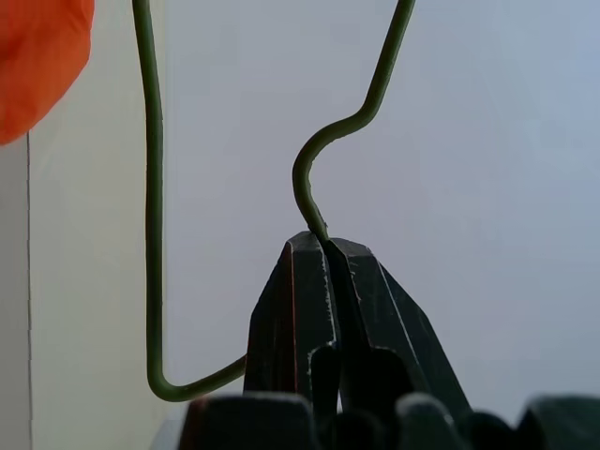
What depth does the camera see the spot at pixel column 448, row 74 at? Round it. 60 centimetres.
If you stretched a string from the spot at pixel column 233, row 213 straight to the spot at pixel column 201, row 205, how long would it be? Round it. 6 centimetres.
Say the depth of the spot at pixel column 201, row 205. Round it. 61 centimetres.
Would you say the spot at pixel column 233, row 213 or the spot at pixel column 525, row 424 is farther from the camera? The spot at pixel column 233, row 213.
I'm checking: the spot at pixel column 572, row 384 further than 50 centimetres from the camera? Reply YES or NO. YES.
